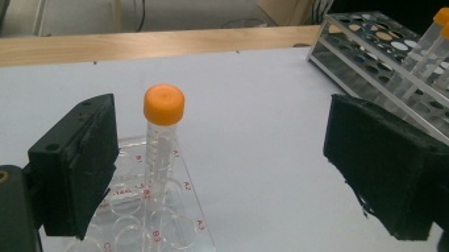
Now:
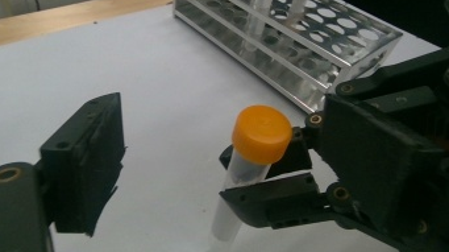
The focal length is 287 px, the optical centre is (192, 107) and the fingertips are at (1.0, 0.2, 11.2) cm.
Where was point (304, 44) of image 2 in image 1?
out of view
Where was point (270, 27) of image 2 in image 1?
[424, 94]
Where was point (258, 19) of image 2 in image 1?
[414, 84]
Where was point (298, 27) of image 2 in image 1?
out of view
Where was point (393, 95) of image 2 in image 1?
out of view
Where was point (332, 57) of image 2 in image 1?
out of view
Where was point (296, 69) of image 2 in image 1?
out of view
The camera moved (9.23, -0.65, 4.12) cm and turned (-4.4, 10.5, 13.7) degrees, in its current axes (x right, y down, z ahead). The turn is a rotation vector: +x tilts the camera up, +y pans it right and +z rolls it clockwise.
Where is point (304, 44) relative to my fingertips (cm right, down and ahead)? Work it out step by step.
In image 1: out of view, so can't triangulate
Depth ~ 25.4 cm
Right of the camera = (x - centre x) * depth / focal length = (304 - 192) * 25.4 / 287 = 9.9 cm
Down from the camera = (y - centre y) * depth / focal length = (44 - 107) * 25.4 / 287 = -5.6 cm
Offset = (right, down, depth) - fingertips = (9.9, -5.6, 25.4) - (1.0, 0.2, 11.2) = (8.9, -5.8, 14.2) cm
Between the fingers? no
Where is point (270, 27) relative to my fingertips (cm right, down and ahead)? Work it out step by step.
In image 1: (424, 94)
Lens distortion: small
With the camera's turn undone = (424, 94) rotated by (4.4, -10.5, -13.7) degrees = (339, 31)
Shift in x = 339 - 270 = 69 px
Pixels from centre = 339 - 192 = 147 px
Depth = (focal length * move right - pixels from centre * move ahead) / shift = (287 * 9.23 - 147 * 4.12) / 69 = (2649.01 - 605.64) / 69 = 2043.37 / 69 = 29.6 cm
Right of the camera = (x - centre x) * depth / focal length = (270 - 192) * 29.6 / 287 = 8.0 cm
Down from the camera = (y - centre y) * depth / focal length = (27 - 107) * 29.6 / 287 = -8.3 cm
Offset = (right, down, depth) - fingertips = (8.0, -8.3, 29.6) - (1.0, 0.2, 11.2) = (7.0, -8.5, 18.4) cm
Between the fingers? no
